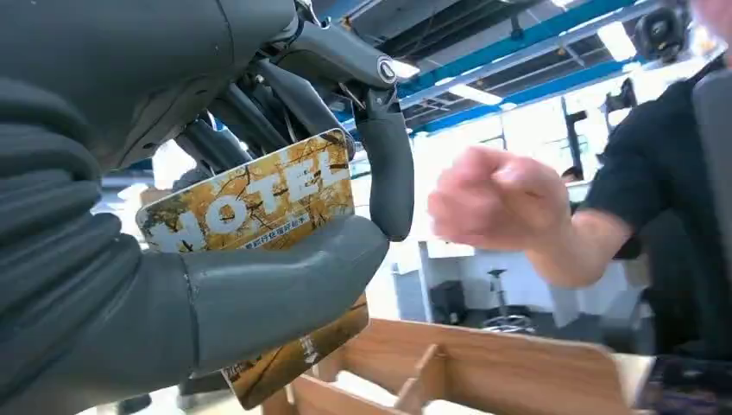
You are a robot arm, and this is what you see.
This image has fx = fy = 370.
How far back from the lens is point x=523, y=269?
Approximately 108.1 inches
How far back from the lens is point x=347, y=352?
Approximately 11.6 inches
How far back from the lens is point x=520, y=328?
Approximately 103.2 inches
